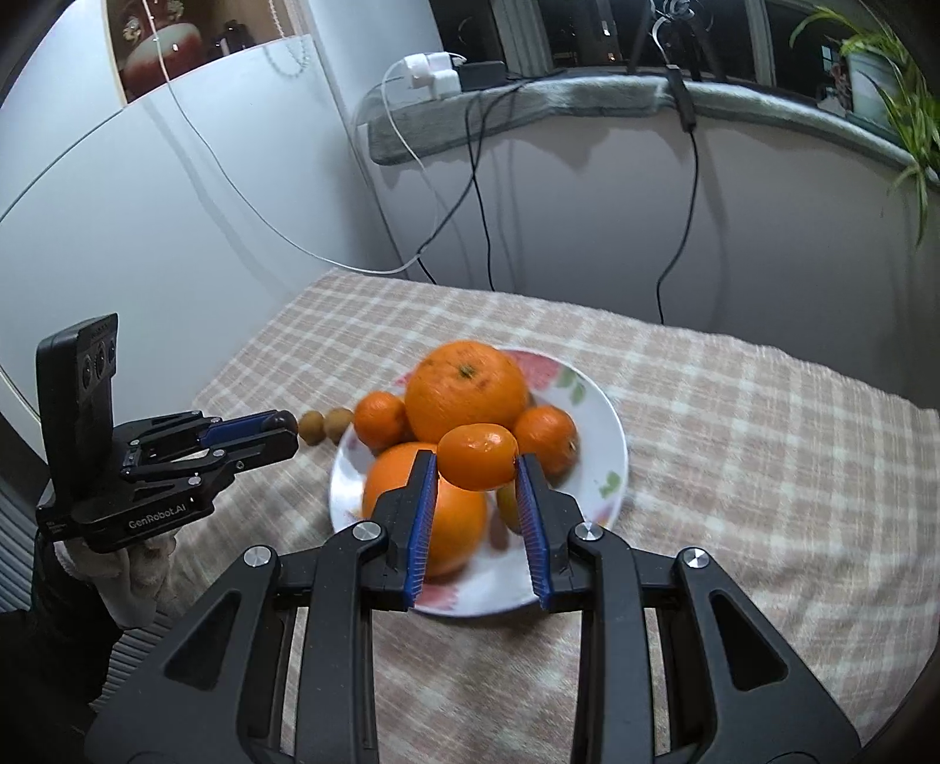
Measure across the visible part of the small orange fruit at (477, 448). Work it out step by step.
Actual span ≈ 2.4 cm
Opposite edges: (477, 424), (477, 491)
Span in pixels = 491 − 424 = 67 px
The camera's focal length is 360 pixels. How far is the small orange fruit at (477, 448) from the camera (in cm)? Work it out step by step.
Distance from the camera = focal length × actual span / span in pixels = 360 × 2.4 / 67 = 12.9 cm
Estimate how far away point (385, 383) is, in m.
0.312
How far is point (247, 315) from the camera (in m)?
0.440
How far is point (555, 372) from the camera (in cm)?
23.5
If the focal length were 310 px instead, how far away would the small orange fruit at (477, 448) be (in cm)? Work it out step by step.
Distance from the camera = focal length × actual span / span in pixels = 310 × 2.4 / 67 = 11.1 cm
